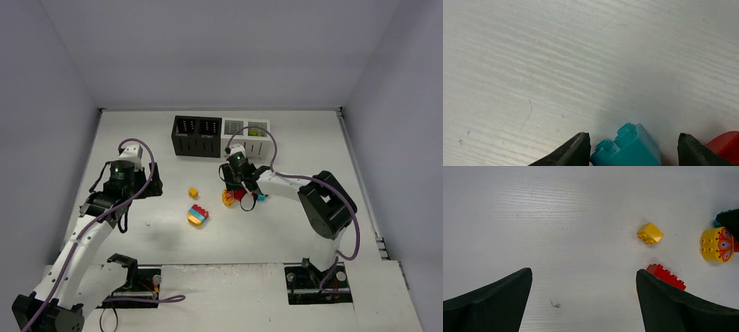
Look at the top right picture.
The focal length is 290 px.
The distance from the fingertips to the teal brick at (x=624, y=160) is 1.5 centimetres.
